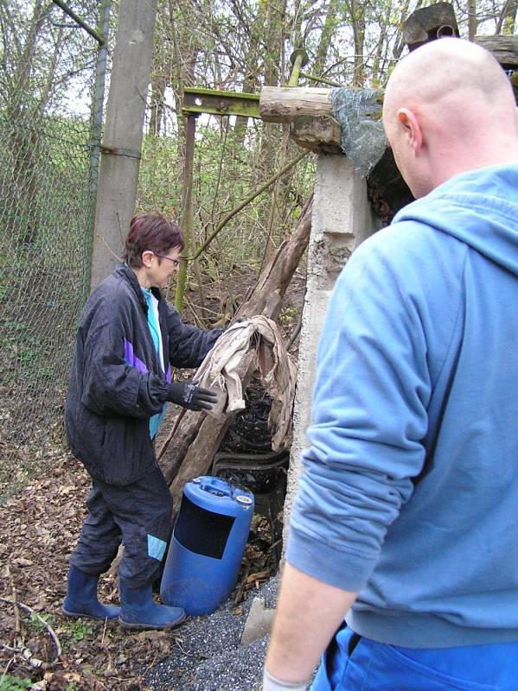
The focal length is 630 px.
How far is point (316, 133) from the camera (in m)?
2.871
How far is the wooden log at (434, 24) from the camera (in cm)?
278.7
